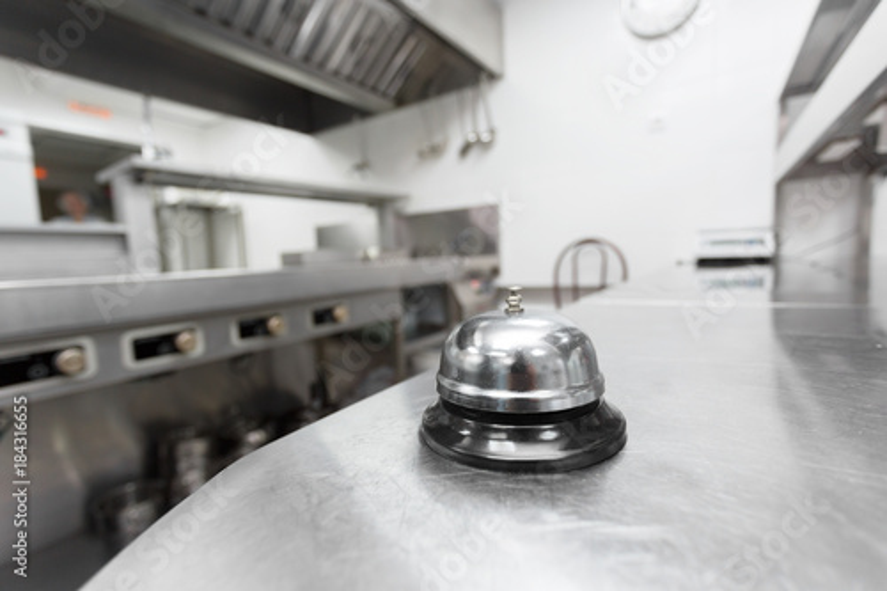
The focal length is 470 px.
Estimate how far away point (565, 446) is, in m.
0.189
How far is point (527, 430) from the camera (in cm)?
19.3
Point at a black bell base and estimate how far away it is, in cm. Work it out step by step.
Pixel: (525, 437)
Edges: (419, 433), (627, 439)
Size in pixels = sqrt((627 - 419)^2 + (439 - 433)^2) = 208 px
True size: about 8.5 cm
Distance from the camera = focal length * true size / size in pixels = 470 * 8.5 / 208 = 19.2 cm
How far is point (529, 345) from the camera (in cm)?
19.8
